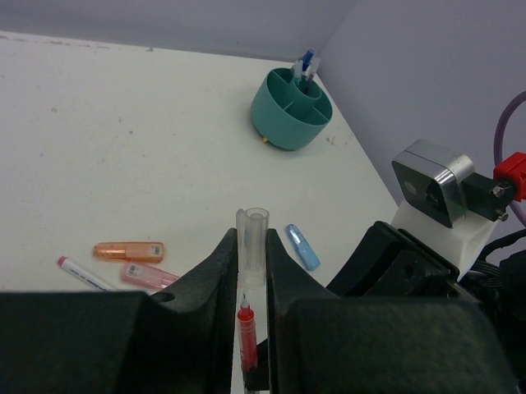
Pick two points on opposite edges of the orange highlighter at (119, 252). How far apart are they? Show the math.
Actual size: about 8.5 cm
Edges: (93, 252), (164, 252)
Size in the image = 164 - 93 = 71 px
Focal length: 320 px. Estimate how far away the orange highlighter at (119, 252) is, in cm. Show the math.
Distance from the camera = focal length * actual size / size in the image = 320 * 8.5 / 71 = 38.3 cm
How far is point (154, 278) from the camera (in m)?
0.405
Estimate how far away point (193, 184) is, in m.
0.517
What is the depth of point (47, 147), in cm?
43.7
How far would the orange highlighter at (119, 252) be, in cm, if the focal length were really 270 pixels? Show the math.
Distance from the camera = focal length * actual size / size in the image = 270 * 8.5 / 71 = 32.3 cm
